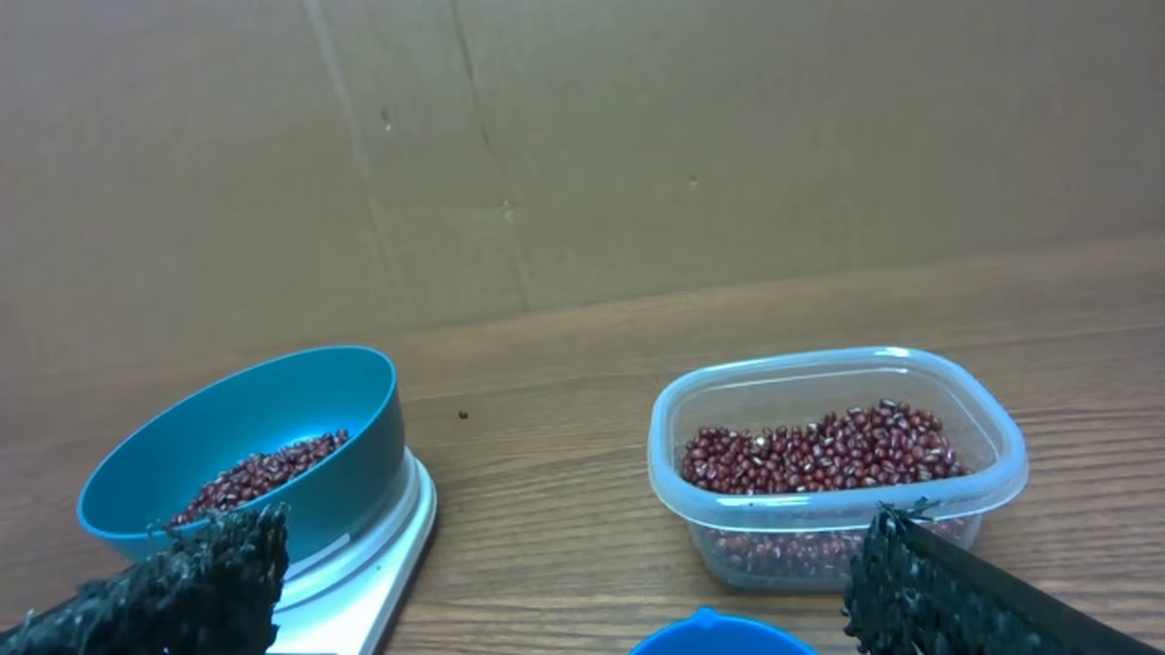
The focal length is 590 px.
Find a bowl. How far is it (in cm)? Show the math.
Location: (778, 539)
Endpoints: (656, 492), (1023, 446)
Span in the image = sqrt((1023 - 656)^2 + (492 - 446)^2) = 370 px
Physical span: about 15.0 cm
Distance = focal length * physical span / span in the image = 590 * 15.0 / 370 = 23.9 cm
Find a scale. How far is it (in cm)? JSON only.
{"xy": [346, 584], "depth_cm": 31.0}
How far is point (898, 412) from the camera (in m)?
0.314
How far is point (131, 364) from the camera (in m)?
0.752
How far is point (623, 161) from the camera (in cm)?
57.2
